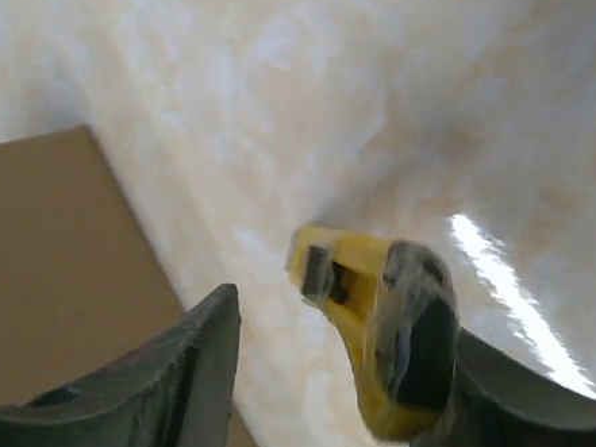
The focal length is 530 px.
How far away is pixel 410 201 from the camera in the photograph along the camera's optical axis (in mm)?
174

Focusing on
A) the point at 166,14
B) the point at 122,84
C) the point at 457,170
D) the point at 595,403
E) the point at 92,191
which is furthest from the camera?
the point at 92,191

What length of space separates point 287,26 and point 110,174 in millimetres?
161

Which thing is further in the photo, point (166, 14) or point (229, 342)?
point (166, 14)

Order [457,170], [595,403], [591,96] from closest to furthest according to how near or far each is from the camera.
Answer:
[595,403], [591,96], [457,170]

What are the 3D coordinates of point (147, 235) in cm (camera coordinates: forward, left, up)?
(30.2, 8.3, -0.7)

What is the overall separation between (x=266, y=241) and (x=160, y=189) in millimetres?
77

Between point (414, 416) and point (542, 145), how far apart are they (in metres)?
0.09

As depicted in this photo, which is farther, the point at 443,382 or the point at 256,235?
the point at 256,235

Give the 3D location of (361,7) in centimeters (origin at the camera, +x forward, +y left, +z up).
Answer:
(16.2, -2.0, 6.7)

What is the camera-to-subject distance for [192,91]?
0.762 ft

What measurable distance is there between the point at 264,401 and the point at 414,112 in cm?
18.2

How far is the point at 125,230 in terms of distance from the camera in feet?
0.98

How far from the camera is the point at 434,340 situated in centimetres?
8.7

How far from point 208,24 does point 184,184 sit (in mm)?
80

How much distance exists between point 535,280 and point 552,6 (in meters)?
0.08

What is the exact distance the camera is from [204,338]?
0.339 feet

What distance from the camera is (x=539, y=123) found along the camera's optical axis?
0.449ft

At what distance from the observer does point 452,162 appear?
15.9 cm

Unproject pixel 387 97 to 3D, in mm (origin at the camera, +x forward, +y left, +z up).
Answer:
(167, -28, 40)

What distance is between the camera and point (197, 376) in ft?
0.31

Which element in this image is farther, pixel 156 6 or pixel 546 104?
pixel 156 6

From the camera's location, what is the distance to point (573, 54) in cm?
12.6
